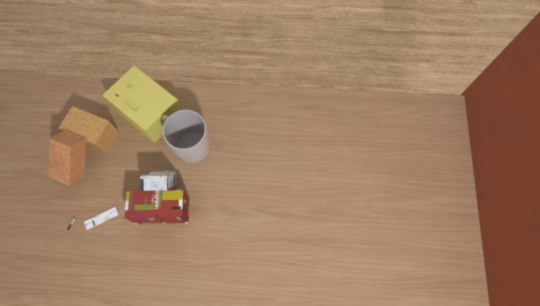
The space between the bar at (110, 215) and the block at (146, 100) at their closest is 16.9 centimeters.
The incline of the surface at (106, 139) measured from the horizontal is 90°.
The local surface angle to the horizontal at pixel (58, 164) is 46°.
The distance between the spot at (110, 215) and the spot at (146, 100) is 26.5 centimeters.
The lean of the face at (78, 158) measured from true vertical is 0°.
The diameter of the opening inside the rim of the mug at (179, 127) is 8.6 centimeters.
